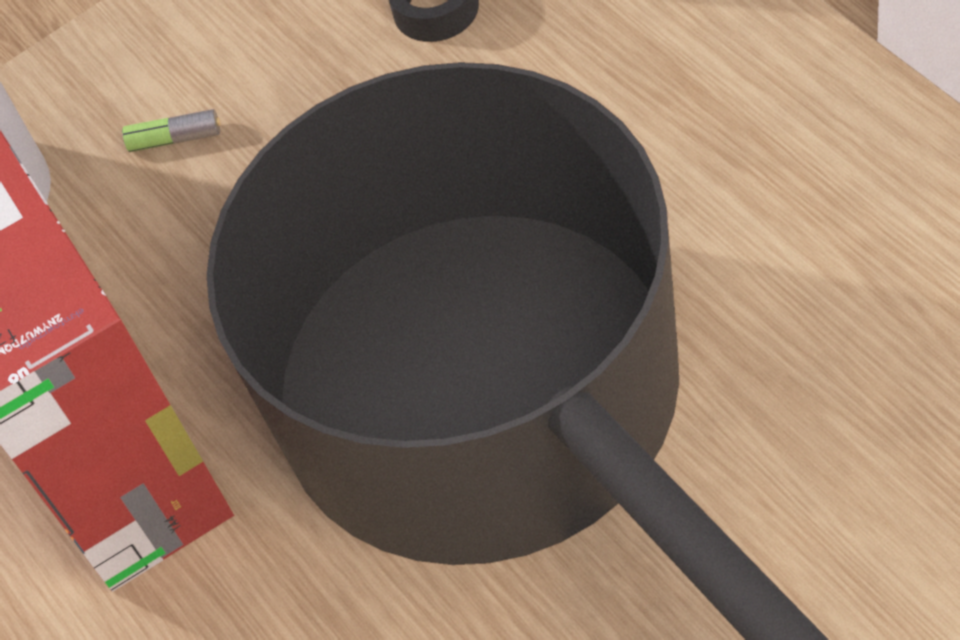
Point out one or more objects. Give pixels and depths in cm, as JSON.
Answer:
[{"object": "battery", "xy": [171, 130], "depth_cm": 99.4}]

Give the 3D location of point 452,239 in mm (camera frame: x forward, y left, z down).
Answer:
(937, 14, -40)

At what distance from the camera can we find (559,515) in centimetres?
82.0

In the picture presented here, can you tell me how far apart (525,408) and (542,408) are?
0.430 feet

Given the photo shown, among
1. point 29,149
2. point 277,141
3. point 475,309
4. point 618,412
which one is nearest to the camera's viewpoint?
point 618,412

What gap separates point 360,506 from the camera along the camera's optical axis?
81.3 cm

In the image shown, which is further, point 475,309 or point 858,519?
point 475,309

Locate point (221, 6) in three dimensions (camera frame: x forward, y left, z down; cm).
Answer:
(105.6, 14.6, -17.7)

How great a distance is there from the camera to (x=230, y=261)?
0.834 m

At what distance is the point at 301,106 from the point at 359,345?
16.3 cm

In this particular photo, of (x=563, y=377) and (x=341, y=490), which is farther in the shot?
(x=563, y=377)

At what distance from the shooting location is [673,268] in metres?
0.912

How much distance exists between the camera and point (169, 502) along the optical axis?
0.838 meters

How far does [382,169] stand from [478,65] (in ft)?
0.266

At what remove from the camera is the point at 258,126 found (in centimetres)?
100.3

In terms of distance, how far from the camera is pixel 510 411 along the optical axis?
87.7cm

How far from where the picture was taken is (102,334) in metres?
0.734

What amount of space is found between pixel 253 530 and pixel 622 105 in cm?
29.4
